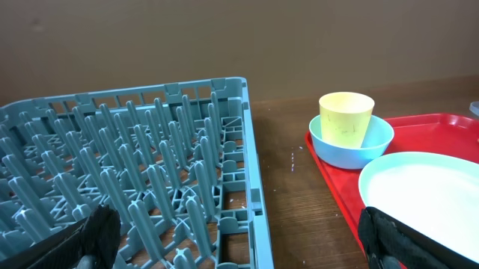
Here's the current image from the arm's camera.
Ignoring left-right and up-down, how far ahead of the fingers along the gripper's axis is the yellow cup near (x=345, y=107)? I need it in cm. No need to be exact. 27 centimeters
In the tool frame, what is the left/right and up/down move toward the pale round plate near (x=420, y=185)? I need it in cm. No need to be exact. 24 centimeters to the right; 13 centimeters down
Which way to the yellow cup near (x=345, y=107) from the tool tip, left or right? Right
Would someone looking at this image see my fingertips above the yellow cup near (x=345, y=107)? No
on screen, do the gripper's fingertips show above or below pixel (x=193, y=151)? Below
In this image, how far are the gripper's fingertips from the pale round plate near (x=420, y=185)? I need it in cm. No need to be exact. 32 centimeters
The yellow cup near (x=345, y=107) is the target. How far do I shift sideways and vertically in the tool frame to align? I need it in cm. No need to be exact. 16 centimeters to the right; 5 centimeters down
